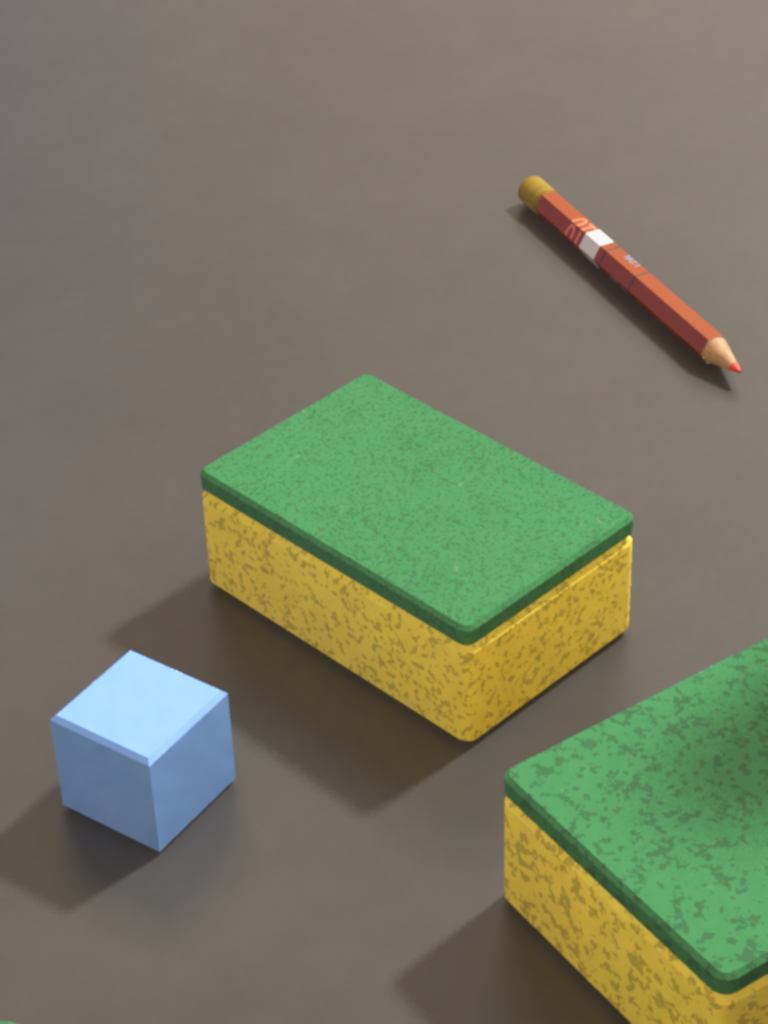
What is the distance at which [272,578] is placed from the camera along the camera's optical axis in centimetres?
57.9

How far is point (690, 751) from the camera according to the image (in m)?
0.493

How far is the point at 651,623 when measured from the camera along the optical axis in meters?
0.586

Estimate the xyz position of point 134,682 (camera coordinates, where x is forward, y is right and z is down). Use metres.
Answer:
(0.531, -0.056, 0.038)

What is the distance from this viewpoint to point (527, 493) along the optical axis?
57.0cm

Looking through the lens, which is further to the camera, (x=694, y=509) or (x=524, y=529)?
(x=694, y=509)

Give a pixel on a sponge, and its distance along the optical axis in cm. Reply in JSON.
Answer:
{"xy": [419, 553], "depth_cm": 55.2}

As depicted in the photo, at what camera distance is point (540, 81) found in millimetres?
824

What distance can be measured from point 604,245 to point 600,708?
201 mm

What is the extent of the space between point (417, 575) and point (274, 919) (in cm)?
8.8

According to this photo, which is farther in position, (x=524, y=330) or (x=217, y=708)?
(x=524, y=330)

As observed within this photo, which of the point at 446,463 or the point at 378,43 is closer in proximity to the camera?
the point at 446,463

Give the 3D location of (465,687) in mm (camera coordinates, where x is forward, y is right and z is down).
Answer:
(540, 19, 40)

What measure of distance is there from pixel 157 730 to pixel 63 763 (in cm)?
2.7

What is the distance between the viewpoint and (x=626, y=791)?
0.484m

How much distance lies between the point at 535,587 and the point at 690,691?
5.1 cm

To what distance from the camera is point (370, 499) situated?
570mm

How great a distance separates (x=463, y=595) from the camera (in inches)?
21.22
